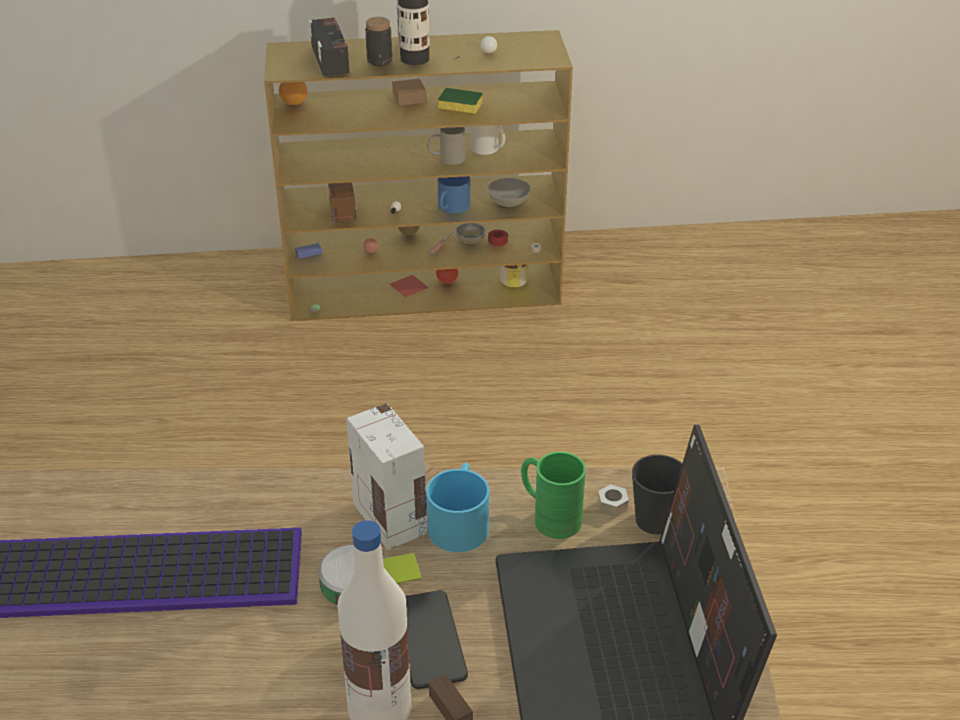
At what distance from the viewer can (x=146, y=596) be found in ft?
5.477

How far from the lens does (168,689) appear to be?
1.574 metres

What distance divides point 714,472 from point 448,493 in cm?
40.5

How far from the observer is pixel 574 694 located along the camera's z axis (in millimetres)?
1554

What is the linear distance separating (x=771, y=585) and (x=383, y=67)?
1.597m

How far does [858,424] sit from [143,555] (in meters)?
2.166

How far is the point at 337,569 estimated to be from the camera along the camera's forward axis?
5.518 feet

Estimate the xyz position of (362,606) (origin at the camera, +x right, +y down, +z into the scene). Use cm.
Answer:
(-12.8, 26.8, 140.3)

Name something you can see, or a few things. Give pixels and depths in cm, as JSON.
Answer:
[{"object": "box", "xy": [388, 474], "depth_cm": 167.5}, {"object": "bottle", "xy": [374, 634], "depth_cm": 141.5}]

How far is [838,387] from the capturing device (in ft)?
11.382

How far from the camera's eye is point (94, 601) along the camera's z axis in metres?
1.665

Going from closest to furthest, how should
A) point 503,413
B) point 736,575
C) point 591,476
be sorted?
point 736,575, point 591,476, point 503,413

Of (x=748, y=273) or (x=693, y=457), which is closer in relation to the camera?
(x=693, y=457)

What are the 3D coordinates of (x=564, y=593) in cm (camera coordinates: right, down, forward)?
(11.0, 30.3, 168.0)

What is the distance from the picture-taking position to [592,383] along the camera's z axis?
3482 mm

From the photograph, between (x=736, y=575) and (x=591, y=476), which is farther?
(x=591, y=476)

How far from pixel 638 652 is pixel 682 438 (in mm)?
1742

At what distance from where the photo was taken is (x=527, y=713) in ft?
5.028
